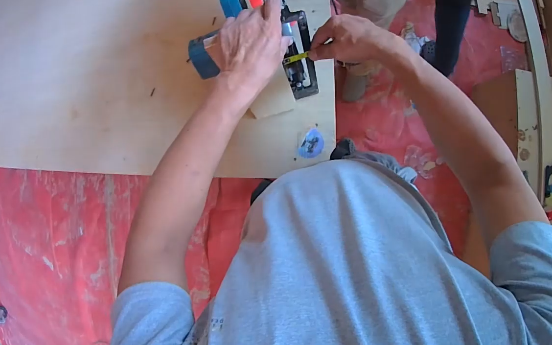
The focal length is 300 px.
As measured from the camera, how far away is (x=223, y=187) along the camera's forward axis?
161.1 centimetres

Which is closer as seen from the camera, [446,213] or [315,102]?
[315,102]

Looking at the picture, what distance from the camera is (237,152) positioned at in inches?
28.41

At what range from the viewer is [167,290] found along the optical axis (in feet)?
1.017

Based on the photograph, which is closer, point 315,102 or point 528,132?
point 315,102

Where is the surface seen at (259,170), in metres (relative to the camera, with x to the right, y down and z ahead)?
(-0.039, -0.006, 0.728)

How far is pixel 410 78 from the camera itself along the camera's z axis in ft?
1.256

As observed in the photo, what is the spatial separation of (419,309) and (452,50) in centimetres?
139.3

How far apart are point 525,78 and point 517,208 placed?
1.179 m

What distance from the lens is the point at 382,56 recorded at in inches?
15.62

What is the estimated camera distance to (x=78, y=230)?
1.727 meters

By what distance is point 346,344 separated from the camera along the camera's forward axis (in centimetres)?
21.0

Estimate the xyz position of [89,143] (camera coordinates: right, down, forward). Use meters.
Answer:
(-0.577, -0.081, 0.801)

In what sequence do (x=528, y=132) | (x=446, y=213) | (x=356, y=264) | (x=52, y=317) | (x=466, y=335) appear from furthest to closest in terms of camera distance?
(x=52, y=317) > (x=446, y=213) > (x=528, y=132) > (x=356, y=264) > (x=466, y=335)

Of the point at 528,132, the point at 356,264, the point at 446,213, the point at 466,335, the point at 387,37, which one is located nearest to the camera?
the point at 466,335

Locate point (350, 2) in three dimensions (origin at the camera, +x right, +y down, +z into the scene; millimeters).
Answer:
(280, -621, 961)

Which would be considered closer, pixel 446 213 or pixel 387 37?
pixel 387 37

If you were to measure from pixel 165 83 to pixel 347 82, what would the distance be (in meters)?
0.973

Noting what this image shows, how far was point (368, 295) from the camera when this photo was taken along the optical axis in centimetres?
24.3

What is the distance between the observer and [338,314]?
236mm

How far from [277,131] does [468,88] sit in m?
1.417

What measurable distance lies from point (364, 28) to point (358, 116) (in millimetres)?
1104

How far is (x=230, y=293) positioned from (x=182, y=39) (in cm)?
70.6
